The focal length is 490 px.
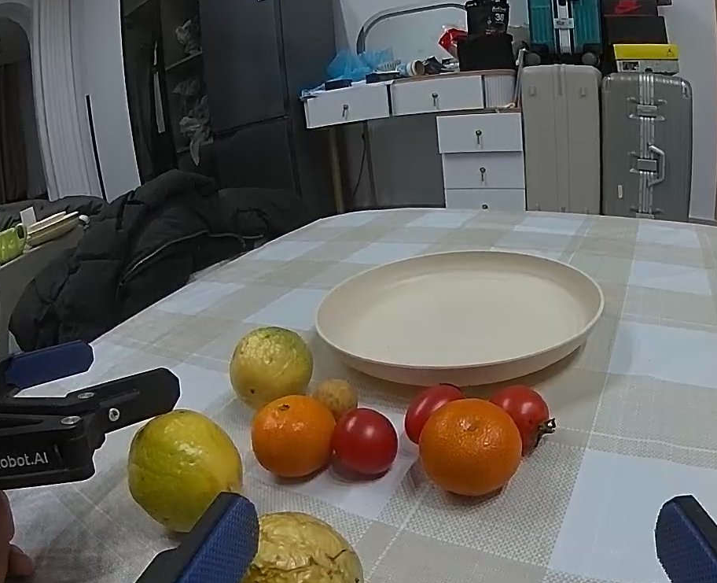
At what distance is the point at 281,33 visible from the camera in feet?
6.905

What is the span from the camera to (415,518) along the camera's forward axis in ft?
0.605

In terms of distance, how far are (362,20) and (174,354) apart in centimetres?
246.2

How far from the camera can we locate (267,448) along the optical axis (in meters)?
0.211

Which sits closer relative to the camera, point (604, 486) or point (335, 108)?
point (604, 486)

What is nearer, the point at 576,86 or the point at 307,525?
the point at 307,525

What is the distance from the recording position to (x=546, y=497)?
0.588 ft

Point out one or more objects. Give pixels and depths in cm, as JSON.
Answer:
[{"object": "tablecloth", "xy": [711, 390], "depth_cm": 21.9}, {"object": "wrinkled fruit", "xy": [298, 577], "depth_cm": 12.3}]

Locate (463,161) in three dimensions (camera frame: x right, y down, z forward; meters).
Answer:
(0.447, -0.589, 2.078)

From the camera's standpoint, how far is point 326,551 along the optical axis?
133 millimetres

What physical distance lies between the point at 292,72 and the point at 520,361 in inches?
90.73

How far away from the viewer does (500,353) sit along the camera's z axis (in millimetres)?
296

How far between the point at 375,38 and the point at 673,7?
152.5cm

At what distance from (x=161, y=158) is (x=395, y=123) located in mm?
1539

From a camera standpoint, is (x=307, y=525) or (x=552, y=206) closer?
(x=307, y=525)

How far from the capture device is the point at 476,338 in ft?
1.045

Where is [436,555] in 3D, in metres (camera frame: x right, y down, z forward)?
(0.027, 0.100, 0.163)

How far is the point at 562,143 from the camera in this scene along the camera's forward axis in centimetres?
179.3
